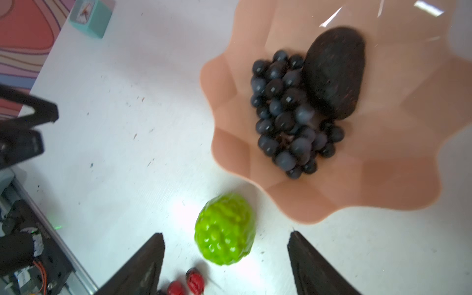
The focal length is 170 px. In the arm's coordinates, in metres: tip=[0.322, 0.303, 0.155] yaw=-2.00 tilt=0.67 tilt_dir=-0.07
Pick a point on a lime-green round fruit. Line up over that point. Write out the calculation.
Lime-green round fruit: pixel (225, 225)
Where the gripper would land: (249, 206)
Error right in the image ≈ -0.021 m
Error up in the image ≈ -0.013 m
Image right, in the arm's axes = (cos(yaw), sin(yaw)) = (cos(-2.00), sin(-2.00)) = (-0.416, -0.909)
Image up, in the arm's axes = (-sin(yaw), cos(yaw)) = (0.909, -0.416)
Move = error right × image right + error up × image up = -0.021 × (-0.416, -0.909) + (-0.013) × (0.909, -0.416) = (-0.003, 0.024) m
Goal = tip + move = (0.322, 0.303) + (-0.003, 0.024) = (0.319, 0.327) m
Length of the move = √((-0.003)² + 0.024²) = 0.024 m
Lined up to begin with (within 0.02 m)? 0.024 ≥ 0.02, so no
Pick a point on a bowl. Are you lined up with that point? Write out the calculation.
Bowl: pixel (413, 109)
Where the gripper would land: (249, 206)
Error right in the image ≈ 0.168 m
Error up in the image ≈ 0.095 m
Image right, in the arm's axes = (cos(yaw), sin(yaw)) = (cos(-2.00), sin(-2.00)) = (-0.416, -0.909)
Image up, in the arm's axes = (-sin(yaw), cos(yaw)) = (0.909, -0.416)
Move = error right × image right + error up × image up = 0.168 × (-0.416, -0.909) + 0.095 × (0.909, -0.416) = (0.016, -0.192) m
Goal = tip + move = (0.322, 0.303) + (0.016, -0.192) = (0.338, 0.111) m
Length of the move = √(0.016² + (-0.192)²) = 0.193 m
Lined up (within 0.02 m)? 0.193 ≥ 0.02, so no
